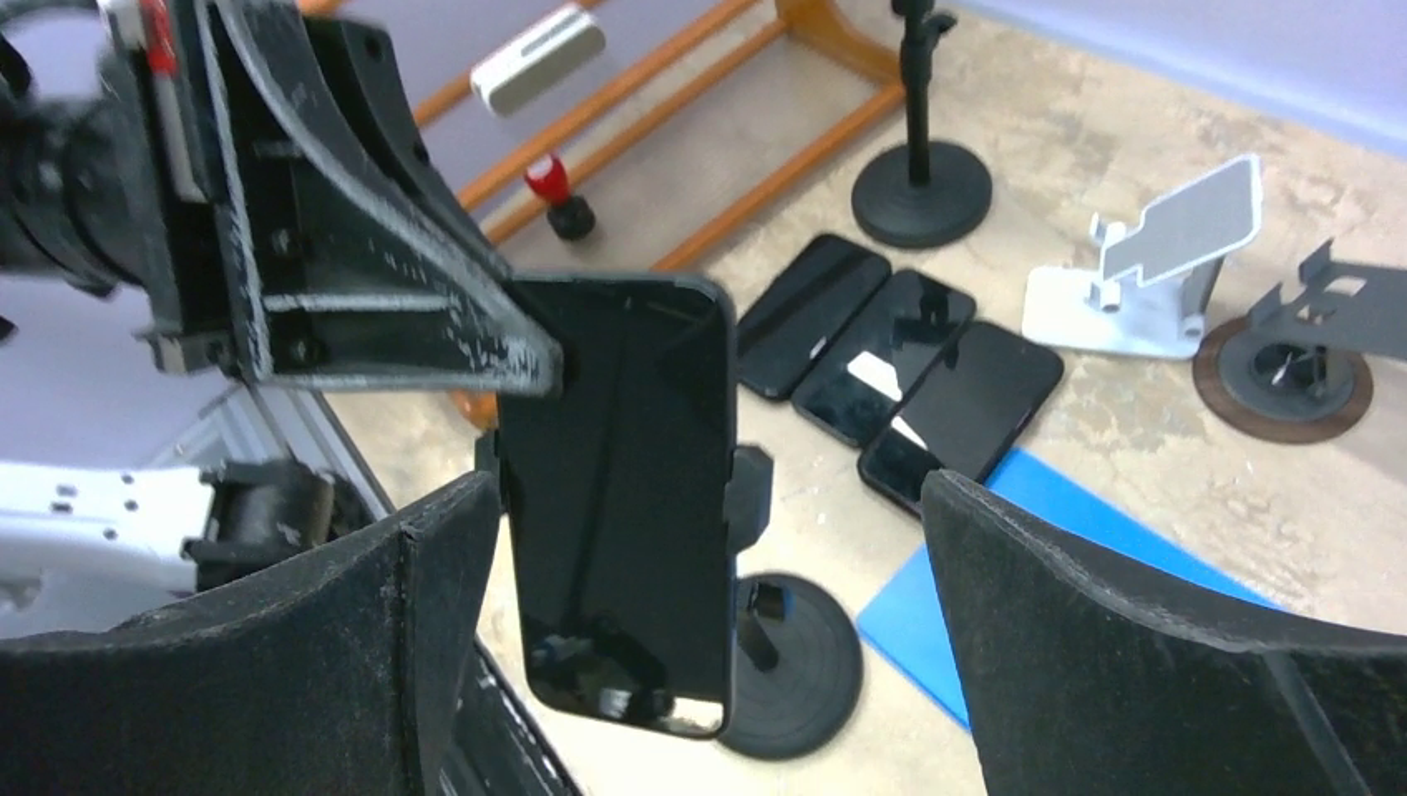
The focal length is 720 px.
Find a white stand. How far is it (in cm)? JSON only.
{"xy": [1188, 228], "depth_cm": 41.2}
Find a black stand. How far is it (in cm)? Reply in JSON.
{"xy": [921, 198], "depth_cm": 57.8}
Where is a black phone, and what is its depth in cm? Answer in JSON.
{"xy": [613, 448], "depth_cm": 20.2}
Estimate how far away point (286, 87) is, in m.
0.174
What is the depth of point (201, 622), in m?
0.071
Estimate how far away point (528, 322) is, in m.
0.191
